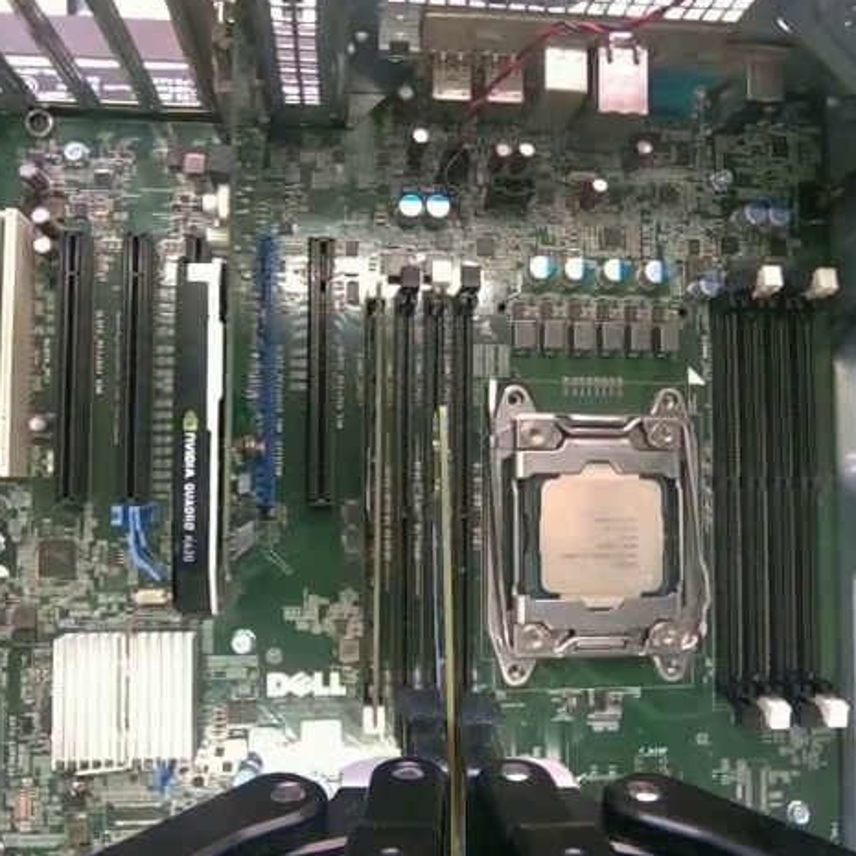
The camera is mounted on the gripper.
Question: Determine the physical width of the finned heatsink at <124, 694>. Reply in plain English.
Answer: Around 4.3 centimetres across.

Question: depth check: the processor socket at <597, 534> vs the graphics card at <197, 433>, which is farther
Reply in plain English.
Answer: Looks like the processor socket.

